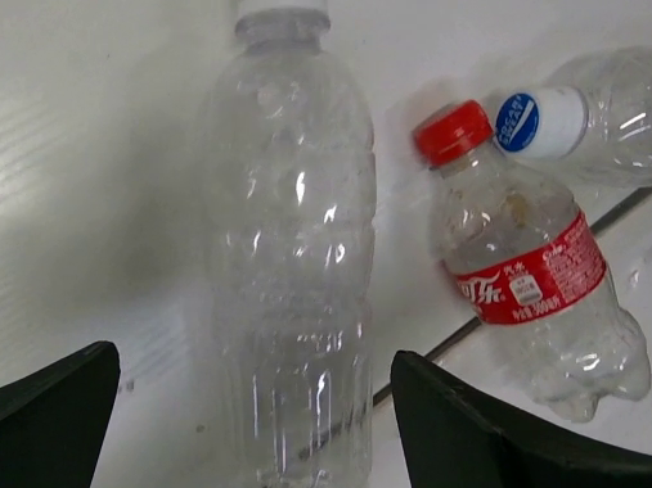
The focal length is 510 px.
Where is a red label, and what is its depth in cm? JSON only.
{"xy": [520, 290], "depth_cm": 21.9}
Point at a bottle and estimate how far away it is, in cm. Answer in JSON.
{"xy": [522, 257], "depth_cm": 21.3}
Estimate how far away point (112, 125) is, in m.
0.188
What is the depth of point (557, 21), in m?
0.248
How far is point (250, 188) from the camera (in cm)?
19.2
